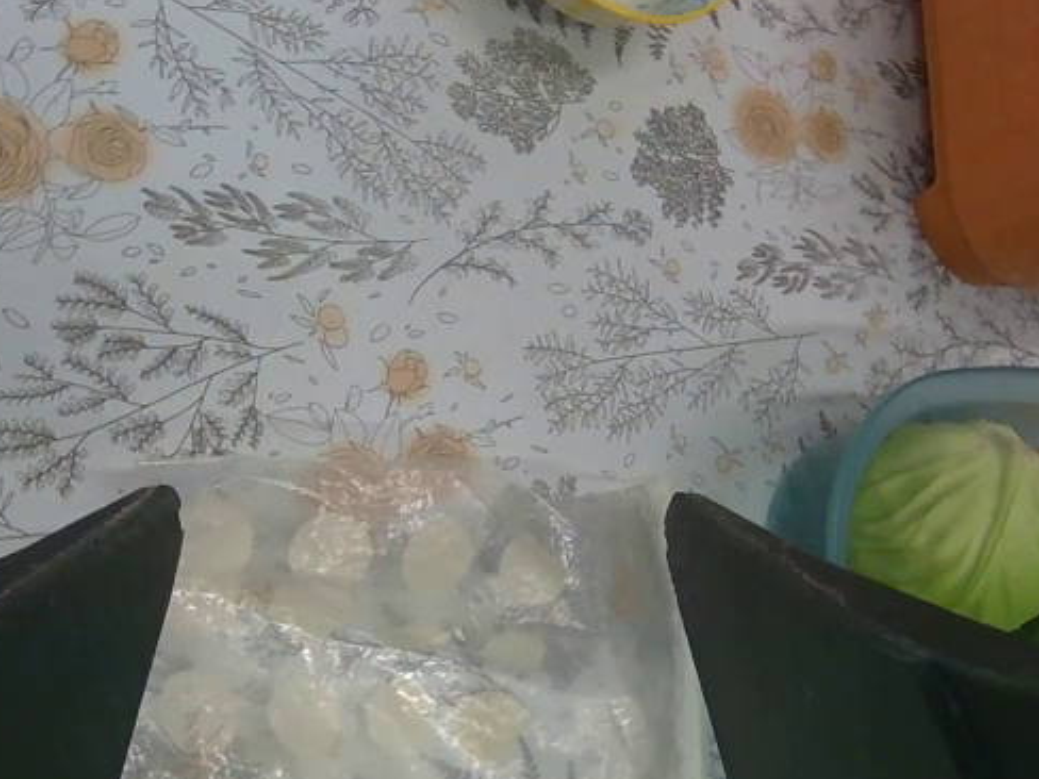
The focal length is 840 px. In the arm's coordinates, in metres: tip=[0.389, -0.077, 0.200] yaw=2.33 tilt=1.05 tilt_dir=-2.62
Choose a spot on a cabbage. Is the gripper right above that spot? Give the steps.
Cabbage: at (963, 518)
Spot straight below the gripper: (242, 514)
Offset right in the picture ≈ 0.282 m
Offset up in the picture ≈ 0.000 m
Picture right, in the arm's axes = (cos(yaw), sin(yaw)) = (cos(2.33), sin(2.33)) = (-0.688, 0.725)
Picture up, in the arm's axes = (-sin(yaw), cos(yaw)) = (-0.725, -0.688)
Move = offset right × picture right + offset up × picture up = 0.282 × (-0.688, 0.725) + 0.000 × (-0.725, -0.688) = (-0.194, 0.204) m
New position = tip + move = (0.389, -0.077) + (-0.194, 0.204) = (0.195, 0.127) m
Length of the move = √((-0.194)² + 0.204²) = 0.282 m
Lined up (within 0.02 m)? 0.282 ≥ 0.02, so no
